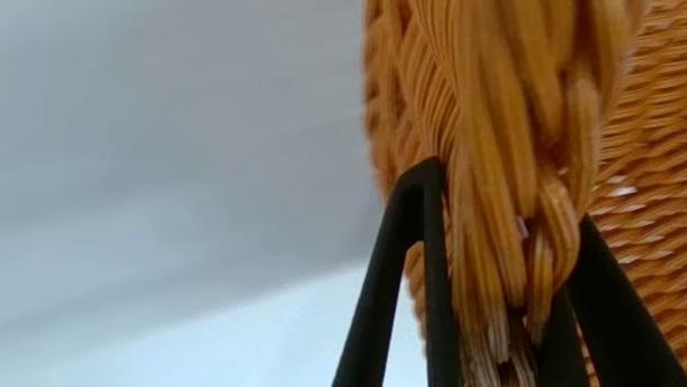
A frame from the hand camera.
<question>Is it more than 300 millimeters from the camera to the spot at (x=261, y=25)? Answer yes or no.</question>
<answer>No.</answer>
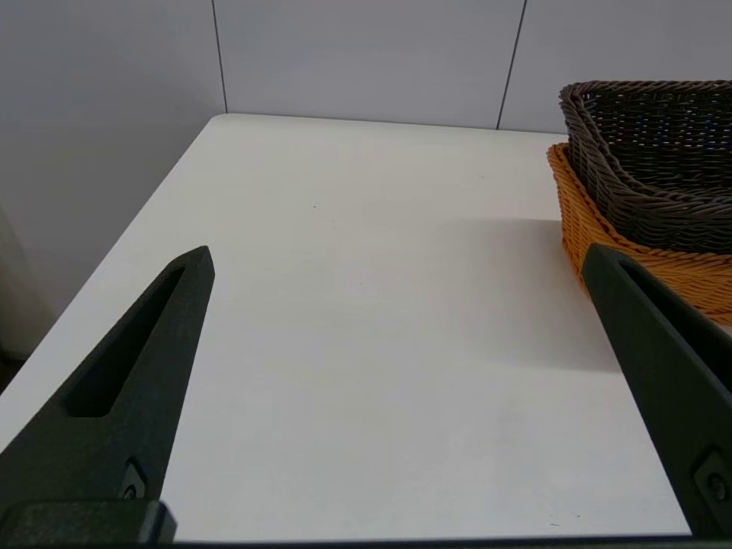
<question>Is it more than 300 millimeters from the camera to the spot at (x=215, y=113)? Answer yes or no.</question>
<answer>Yes.</answer>
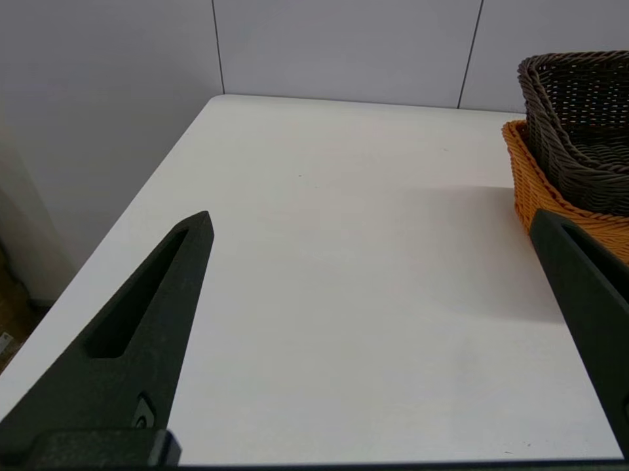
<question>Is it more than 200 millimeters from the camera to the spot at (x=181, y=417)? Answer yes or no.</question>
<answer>Yes.</answer>
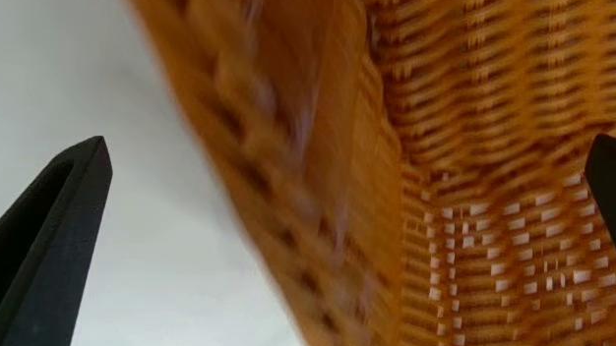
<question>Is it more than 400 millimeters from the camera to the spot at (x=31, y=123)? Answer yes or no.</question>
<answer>No.</answer>
